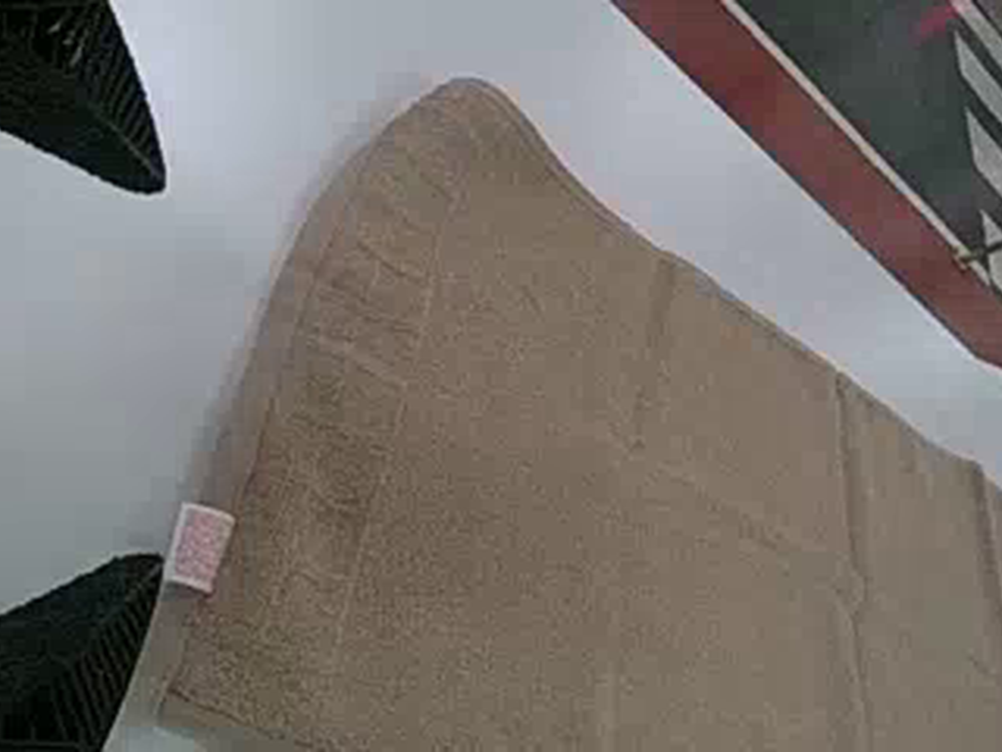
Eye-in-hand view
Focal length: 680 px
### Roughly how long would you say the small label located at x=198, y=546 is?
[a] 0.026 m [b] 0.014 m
[a]

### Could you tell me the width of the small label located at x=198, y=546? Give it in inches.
0.7 in

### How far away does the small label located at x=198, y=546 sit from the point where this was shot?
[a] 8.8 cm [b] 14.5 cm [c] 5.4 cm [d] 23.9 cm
[d]

